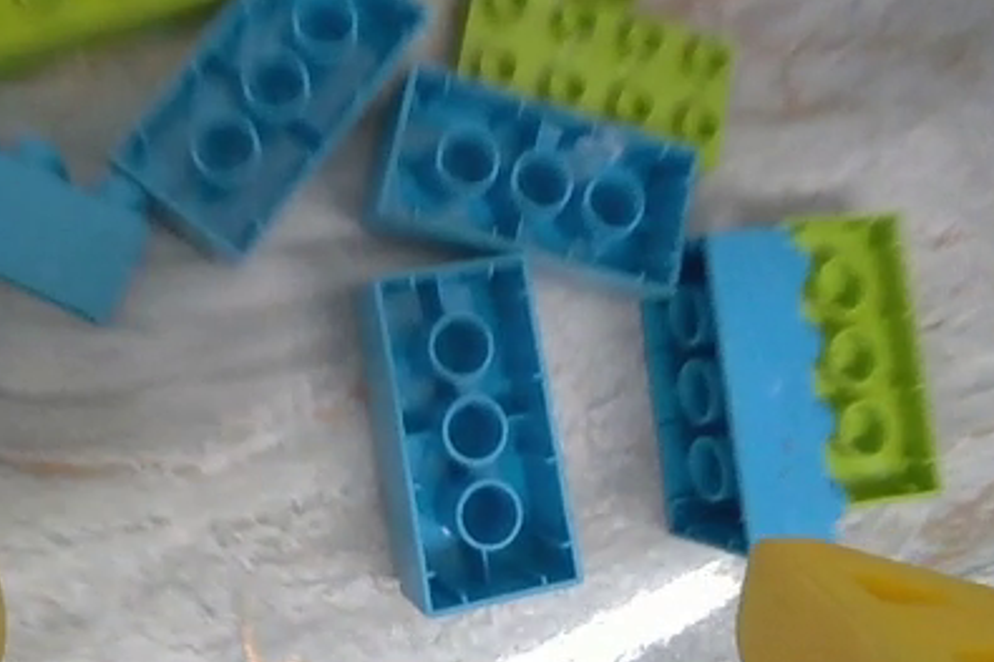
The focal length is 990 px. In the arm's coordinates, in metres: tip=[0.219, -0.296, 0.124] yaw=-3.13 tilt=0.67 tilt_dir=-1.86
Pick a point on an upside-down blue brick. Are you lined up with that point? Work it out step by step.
Upside-down blue brick: at (474, 431)
Spot straight below the gripper: (246, 497)
Error right in the picture ~ 0.043 m
Error up in the picture ~ 0.014 m
Picture right, in the arm's axes = (cos(yaw), sin(yaw)) = (cos(-3.13), sin(-3.13)) = (-1.000, -0.012)
Picture up, in the arm's axes = (-sin(yaw), cos(yaw)) = (0.012, -1.000)
Move = error right * picture right + error up * picture up = 0.043 * (-1.000, -0.012) + 0.014 * (0.012, -1.000) = (-0.043, -0.015) m
Target = tip + move = (0.219, -0.296) + (-0.043, -0.015) = (0.176, -0.311) m
Distance to move = sqrt((-0.043)**2 + (-0.015)**2) = 0.046 m
Lined up (within 0.02 m)? 0.046 >= 0.02, so no
